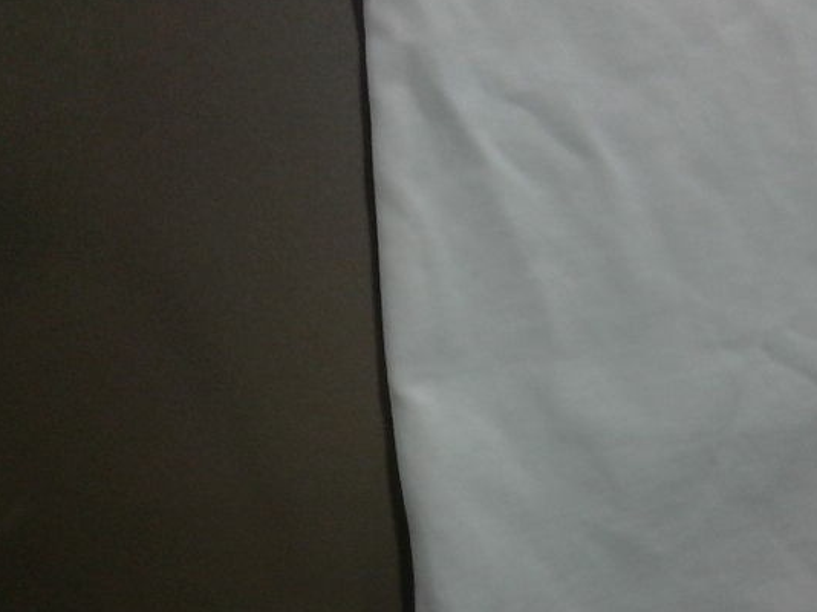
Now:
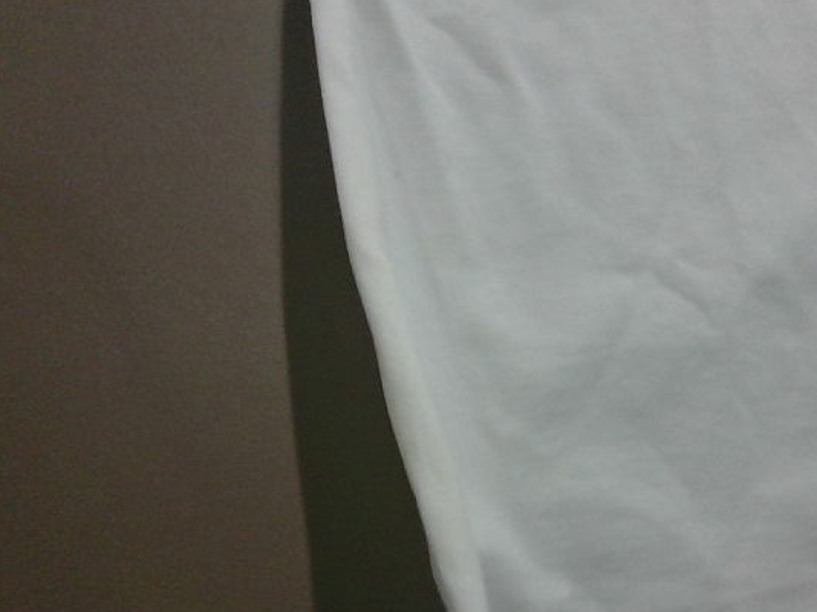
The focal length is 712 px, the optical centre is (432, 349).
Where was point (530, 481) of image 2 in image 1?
[647, 583]
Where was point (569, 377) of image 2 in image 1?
[681, 466]
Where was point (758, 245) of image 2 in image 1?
out of view
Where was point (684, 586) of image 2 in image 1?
out of view
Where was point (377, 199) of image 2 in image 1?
[467, 293]
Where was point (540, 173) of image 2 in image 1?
[635, 250]
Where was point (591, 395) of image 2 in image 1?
[706, 484]
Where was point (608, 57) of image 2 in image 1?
[696, 120]
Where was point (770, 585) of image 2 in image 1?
out of view
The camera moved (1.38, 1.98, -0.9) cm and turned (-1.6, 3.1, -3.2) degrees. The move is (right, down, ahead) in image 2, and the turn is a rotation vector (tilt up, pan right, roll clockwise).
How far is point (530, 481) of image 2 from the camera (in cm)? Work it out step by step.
Same point in image 1: (647, 583)
Lens distortion: small
Corrected for the turn = (647, 583) rotated by (1.6, -3.1, 3.2) degrees = (591, 568)
Disparity in y = 568 - 481 = 87 px
Pixels from centre = 568 - 349 = 219 px
Depth = (focal length × move down - pixels from centre × move ahead) / disparity = (712 × 1.98 - 219 × (-0.9)) / 87 = (1409.76 - (-197.1)) / 87 = 1606.86 / 87 = 18.5 cm
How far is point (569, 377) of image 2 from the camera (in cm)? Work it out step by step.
Same point in image 1: (681, 466)
Lens distortion: small
Corrected for the turn = (681, 466) rotated by (1.6, -3.1, 3.2) degrees = (631, 456)
Disparity in y = 456 - 377 = 79 px
Pixels from centre = 456 - 349 = 107 px
Depth = (focal length × move down - pixels from centre × move ahead) / disparity = (712 × 1.98 - 107 × (-0.9)) / 79 = (1409.76 - (-96.3)) / 79 = 1506.06 / 79 = 19.1 cm
